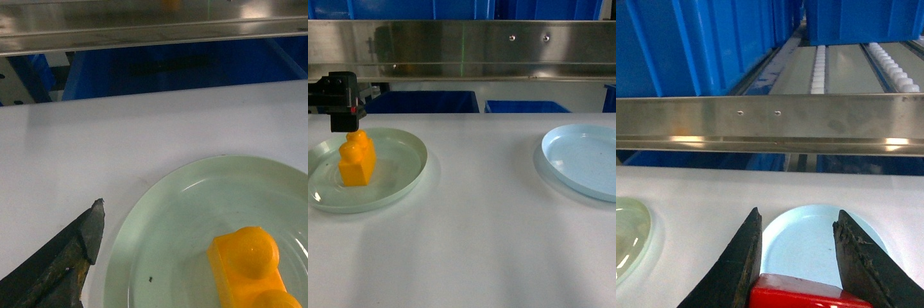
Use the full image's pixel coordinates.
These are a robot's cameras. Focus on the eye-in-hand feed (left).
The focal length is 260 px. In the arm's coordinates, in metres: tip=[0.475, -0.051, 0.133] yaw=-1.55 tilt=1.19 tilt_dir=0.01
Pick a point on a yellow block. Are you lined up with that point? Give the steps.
Yellow block: pixel (251, 265)
Spot straight below the gripper: (198, 277)
Error right in the picture ≈ 0.024 m
Error up in the picture ≈ -0.007 m (as if seen from straight overhead; perspective puts the point's pixel above the landing spot)
Picture right, in the arm's axes = (cos(yaw), sin(yaw)) = (cos(-1.55), sin(-1.55)) = (0.021, -1.000)
Picture up, in the arm's axes = (-sin(yaw), cos(yaw)) = (1.000, 0.021)
Move = error right × picture right + error up × picture up = 0.024 × (0.021, -1.000) + (-0.007) × (1.000, 0.021) = (-0.006, -0.024) m
Goal = tip + move = (0.475, -0.051) + (-0.006, -0.024) = (0.469, -0.075) m
Length of the move = √((-0.006)² + (-0.024)²) = 0.025 m
Lined up (within 0.02 m)? 0.025 ≥ 0.02, so no
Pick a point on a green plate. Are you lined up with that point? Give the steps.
Green plate: pixel (167, 224)
Spot straight below the gripper: (198, 277)
Error right in the picture ≈ -0.021 m
Error up in the picture ≈ 0.035 m
Picture right, in the arm's axes = (cos(yaw), sin(yaw)) = (cos(-1.55), sin(-1.55)) = (0.021, -1.000)
Picture up, in the arm's axes = (-sin(yaw), cos(yaw)) = (1.000, 0.021)
Move = error right × picture right + error up × picture up = -0.021 × (0.021, -1.000) + 0.035 × (1.000, 0.021) = (0.035, 0.022) m
Goal = tip + move = (0.475, -0.051) + (0.035, 0.022) = (0.510, -0.029) m
Length of the move = √(0.035² + 0.022²) = 0.041 m
Lined up (within 0.02 m)? 0.041 ≥ 0.02, so no
